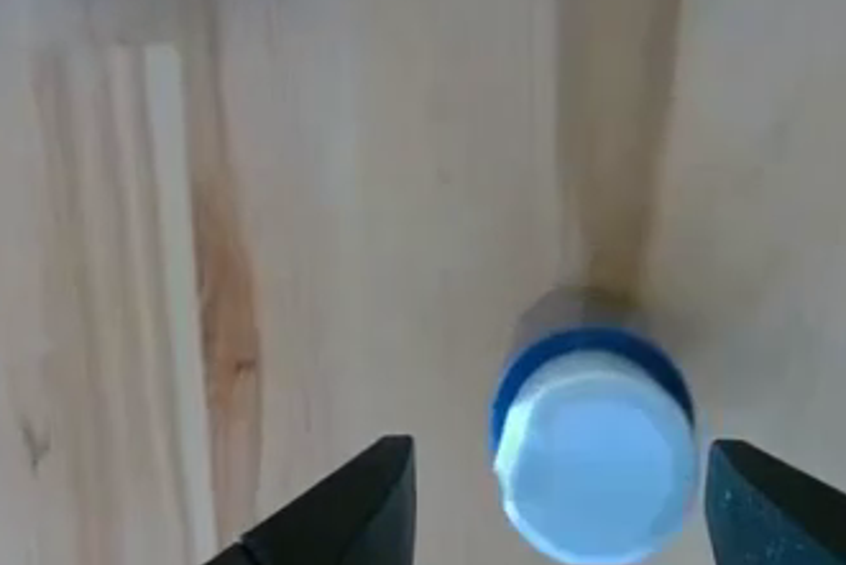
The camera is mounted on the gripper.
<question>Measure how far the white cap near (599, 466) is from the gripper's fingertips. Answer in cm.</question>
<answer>Looks like 0.6 cm.</answer>
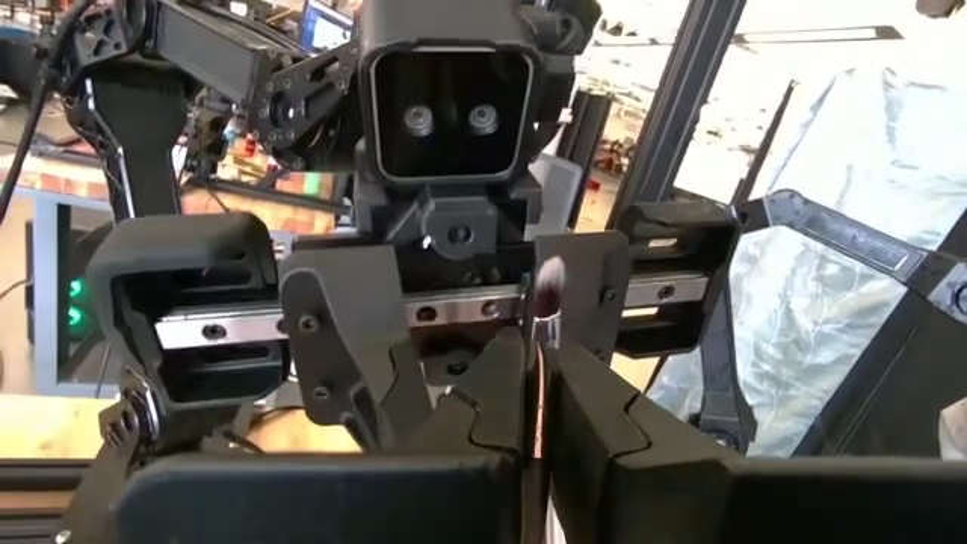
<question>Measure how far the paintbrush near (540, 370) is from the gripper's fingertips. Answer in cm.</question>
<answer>Looks like 2.0 cm.</answer>
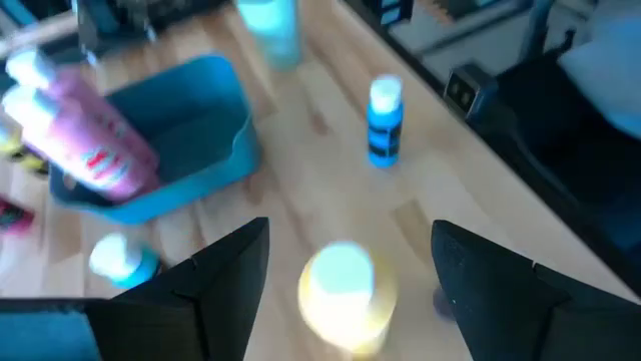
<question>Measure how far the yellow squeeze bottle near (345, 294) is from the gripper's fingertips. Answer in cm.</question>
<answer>Looks like 3.5 cm.</answer>
